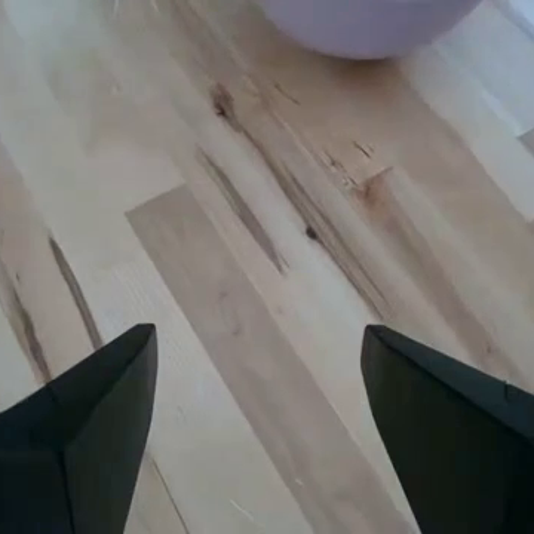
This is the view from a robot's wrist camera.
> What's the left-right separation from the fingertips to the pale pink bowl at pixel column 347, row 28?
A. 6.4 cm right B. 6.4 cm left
A
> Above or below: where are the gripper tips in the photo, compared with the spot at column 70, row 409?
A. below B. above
B
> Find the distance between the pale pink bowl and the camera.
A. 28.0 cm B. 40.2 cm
A
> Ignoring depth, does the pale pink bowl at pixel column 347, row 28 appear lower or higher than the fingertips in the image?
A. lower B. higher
B
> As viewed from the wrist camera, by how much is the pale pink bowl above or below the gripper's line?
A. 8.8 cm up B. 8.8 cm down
A
